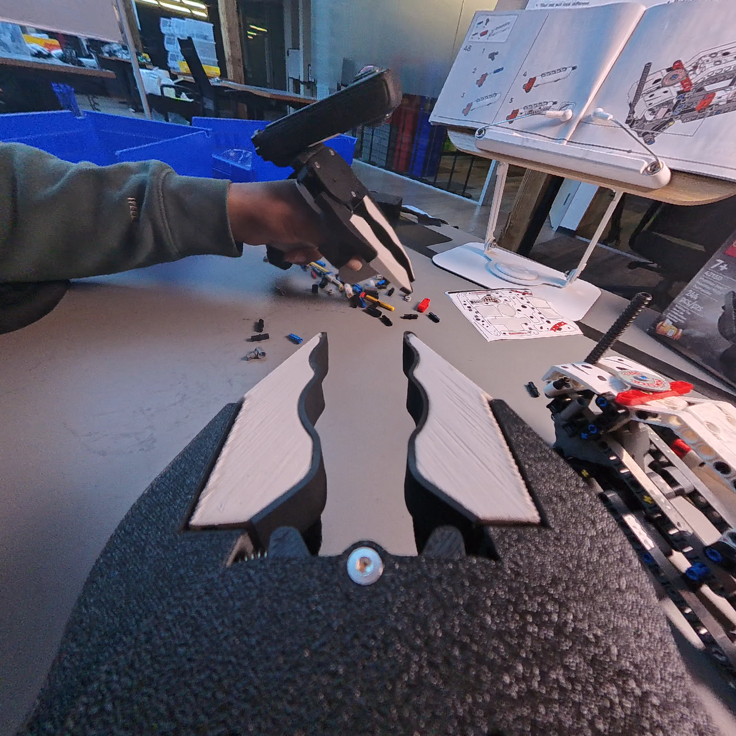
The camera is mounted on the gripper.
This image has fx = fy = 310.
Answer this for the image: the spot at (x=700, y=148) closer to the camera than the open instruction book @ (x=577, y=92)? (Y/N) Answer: Y.
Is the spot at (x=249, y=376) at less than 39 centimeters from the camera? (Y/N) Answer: Y.
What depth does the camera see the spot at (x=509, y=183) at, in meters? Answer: 4.744
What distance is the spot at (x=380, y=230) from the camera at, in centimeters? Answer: 32.7
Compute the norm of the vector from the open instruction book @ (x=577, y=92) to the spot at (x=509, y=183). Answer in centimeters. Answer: 544.8
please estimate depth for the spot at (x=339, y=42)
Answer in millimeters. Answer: 4419
